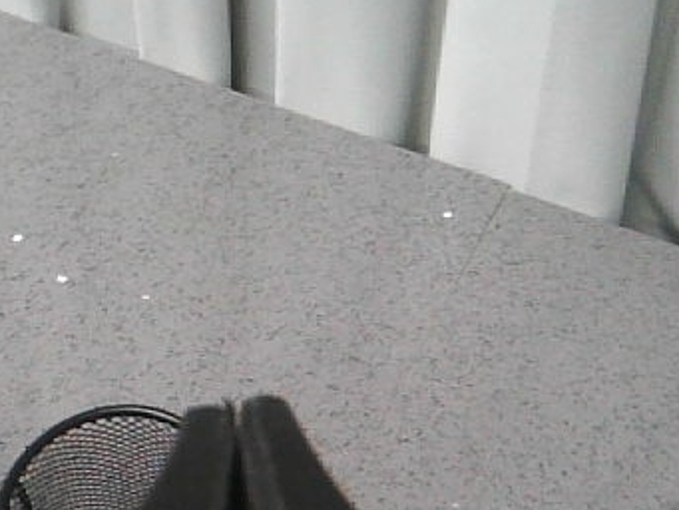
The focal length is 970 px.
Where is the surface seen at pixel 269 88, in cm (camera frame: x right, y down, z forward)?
(-5.2, -12.4, 72.0)

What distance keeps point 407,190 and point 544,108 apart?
98mm

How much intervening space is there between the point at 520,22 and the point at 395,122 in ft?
0.437

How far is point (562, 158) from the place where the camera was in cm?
63.4

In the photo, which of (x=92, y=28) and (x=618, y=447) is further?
(x=92, y=28)

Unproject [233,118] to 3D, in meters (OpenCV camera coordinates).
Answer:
(-0.074, -0.096, 0.680)

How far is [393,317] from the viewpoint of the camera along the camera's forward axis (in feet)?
1.849

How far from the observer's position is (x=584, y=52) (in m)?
0.577

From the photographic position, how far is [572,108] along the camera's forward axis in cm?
60.6

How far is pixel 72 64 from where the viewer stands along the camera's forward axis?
711 millimetres

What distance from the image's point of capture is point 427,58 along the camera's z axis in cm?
66.7

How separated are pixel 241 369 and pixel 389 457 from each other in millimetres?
92

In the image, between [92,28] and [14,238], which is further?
[92,28]

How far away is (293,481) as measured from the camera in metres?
0.092

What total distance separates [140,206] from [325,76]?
161 mm

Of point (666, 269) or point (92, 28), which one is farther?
point (92, 28)

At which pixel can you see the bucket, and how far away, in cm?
(80, 501), 41.9 cm

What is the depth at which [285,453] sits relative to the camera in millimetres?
98
